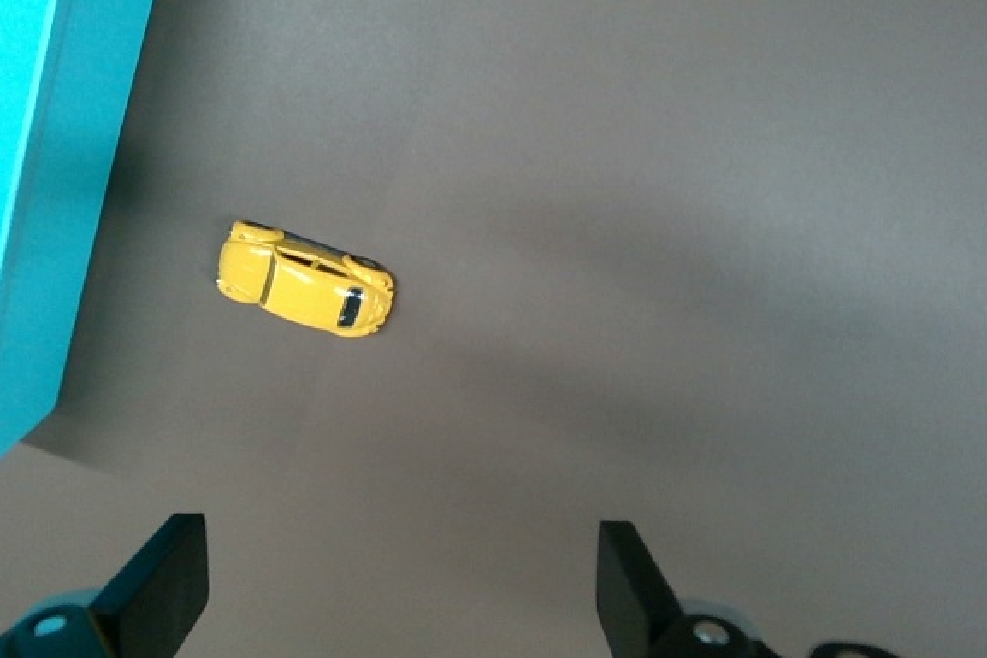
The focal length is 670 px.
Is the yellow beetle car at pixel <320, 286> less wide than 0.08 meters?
Yes.

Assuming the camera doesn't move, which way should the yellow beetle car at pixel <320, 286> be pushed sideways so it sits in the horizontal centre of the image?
Right.

